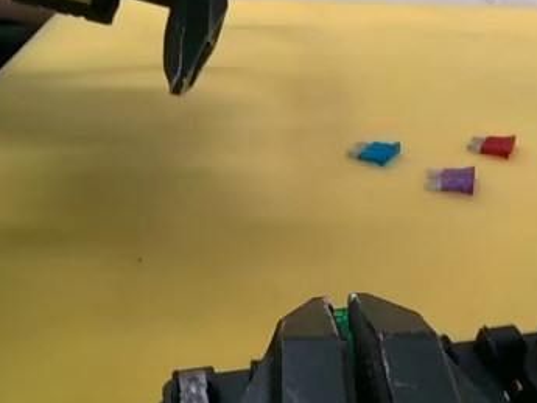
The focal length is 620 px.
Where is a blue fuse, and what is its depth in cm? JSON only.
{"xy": [377, 153], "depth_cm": 25.3}
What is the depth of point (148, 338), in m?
0.162
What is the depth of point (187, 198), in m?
0.224
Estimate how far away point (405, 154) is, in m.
0.257
